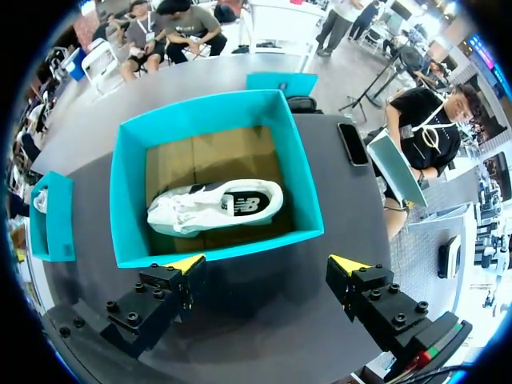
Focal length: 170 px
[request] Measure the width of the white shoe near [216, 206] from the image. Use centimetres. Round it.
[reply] Close to 8 cm.
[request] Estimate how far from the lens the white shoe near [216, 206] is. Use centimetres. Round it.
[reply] Maybe 28 cm.
